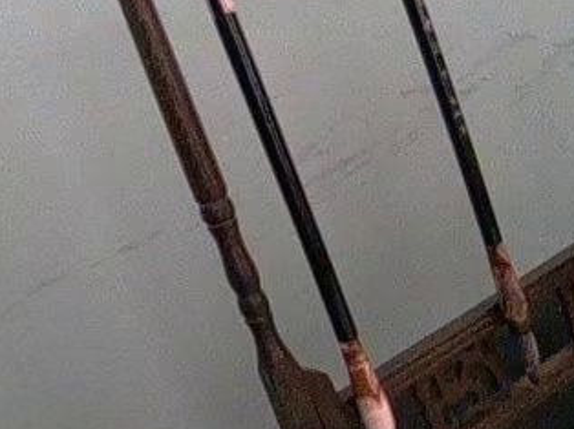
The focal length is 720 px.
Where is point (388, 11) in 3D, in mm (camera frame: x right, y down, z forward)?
(61, -125, 457)

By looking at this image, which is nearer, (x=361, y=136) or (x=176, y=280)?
(x=176, y=280)

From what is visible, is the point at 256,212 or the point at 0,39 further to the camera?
the point at 256,212

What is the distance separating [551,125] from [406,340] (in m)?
0.183

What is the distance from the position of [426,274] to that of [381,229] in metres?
0.051

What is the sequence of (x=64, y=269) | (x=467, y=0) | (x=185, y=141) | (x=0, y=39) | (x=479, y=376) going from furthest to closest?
(x=467, y=0), (x=64, y=269), (x=0, y=39), (x=479, y=376), (x=185, y=141)

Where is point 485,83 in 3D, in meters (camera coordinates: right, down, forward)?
(0.130, -0.087, 0.499)

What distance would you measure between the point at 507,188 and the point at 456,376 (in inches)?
10.00

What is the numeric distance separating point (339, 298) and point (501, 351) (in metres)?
0.081

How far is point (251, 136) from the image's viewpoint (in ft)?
1.404

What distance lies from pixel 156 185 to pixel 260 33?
107 mm

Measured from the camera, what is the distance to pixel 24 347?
38.7cm

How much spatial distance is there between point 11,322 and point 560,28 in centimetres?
41.0

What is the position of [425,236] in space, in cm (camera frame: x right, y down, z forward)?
(9.1, 1.5, 49.6)

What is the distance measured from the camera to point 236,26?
254mm

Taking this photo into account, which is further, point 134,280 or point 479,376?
point 134,280

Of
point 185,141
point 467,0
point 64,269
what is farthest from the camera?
point 467,0

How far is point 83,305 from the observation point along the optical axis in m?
0.399

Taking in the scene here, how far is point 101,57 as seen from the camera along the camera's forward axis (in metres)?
0.383

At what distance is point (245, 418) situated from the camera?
0.455 m

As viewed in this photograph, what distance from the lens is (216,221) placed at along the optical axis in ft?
0.882

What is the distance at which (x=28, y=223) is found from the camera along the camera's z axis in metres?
0.378

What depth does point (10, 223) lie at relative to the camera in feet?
1.226
